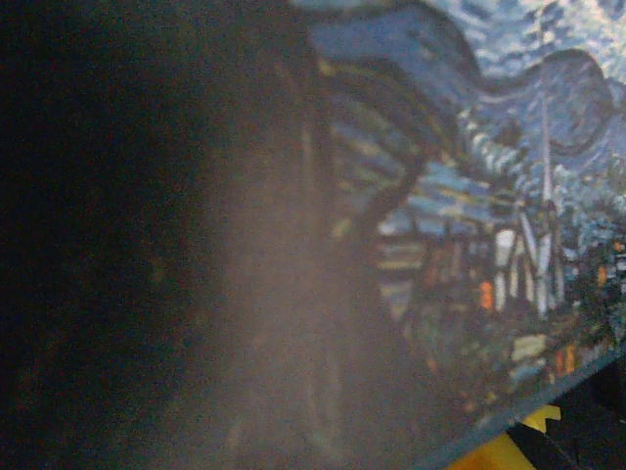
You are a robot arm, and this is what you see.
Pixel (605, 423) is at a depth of 0.103 m.
